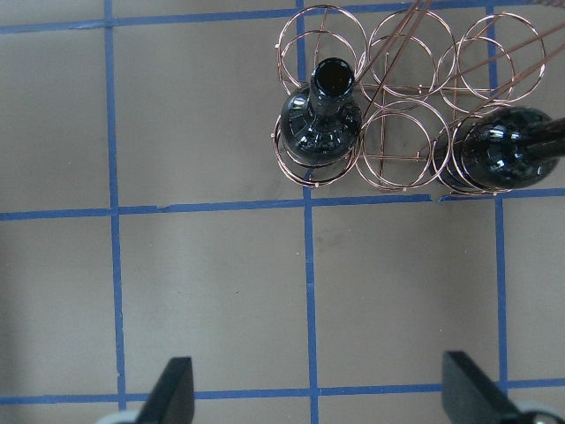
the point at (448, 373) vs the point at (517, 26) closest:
The point at (448, 373).
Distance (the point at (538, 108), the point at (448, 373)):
48.3 centimetres.
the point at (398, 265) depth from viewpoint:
51.0 centimetres.
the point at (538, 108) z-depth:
50.6 centimetres.
